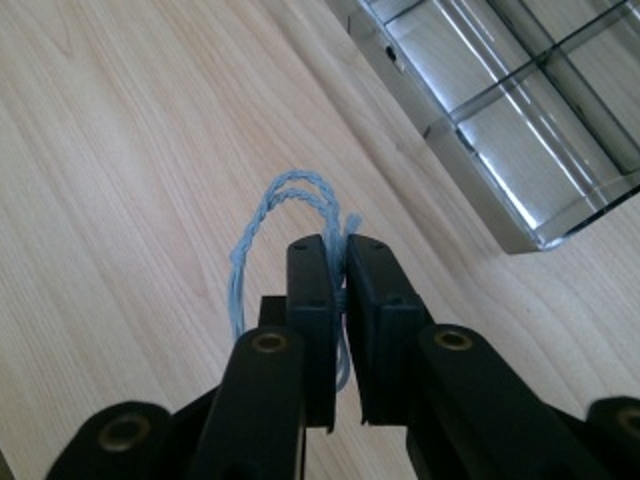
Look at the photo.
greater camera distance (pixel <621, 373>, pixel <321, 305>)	pixel <621, 373>
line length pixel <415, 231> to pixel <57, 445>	19.2 cm
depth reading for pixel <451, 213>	19.9 cm
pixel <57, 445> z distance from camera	19.3 cm
